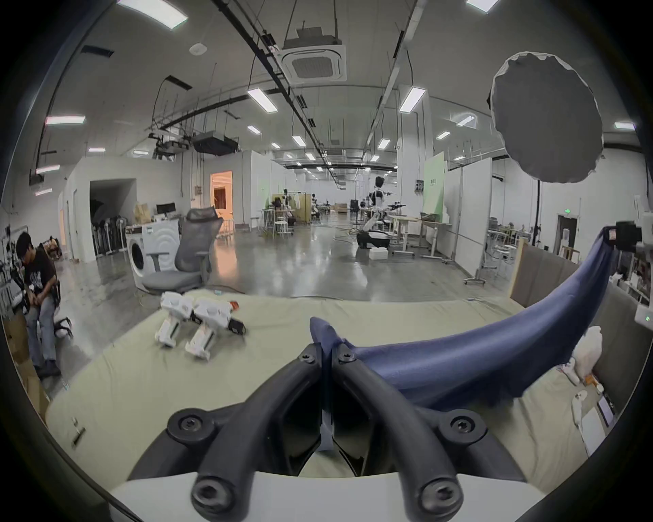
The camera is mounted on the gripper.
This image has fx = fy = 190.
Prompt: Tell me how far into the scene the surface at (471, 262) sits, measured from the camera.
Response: 94 in

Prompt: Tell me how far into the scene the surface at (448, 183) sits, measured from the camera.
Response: 125 in

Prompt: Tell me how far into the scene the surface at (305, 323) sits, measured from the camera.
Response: 29 in

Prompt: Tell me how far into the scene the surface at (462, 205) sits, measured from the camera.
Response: 105 in

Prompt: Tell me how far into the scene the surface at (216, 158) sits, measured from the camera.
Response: 227 in

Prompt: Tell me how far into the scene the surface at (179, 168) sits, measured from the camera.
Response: 204 in

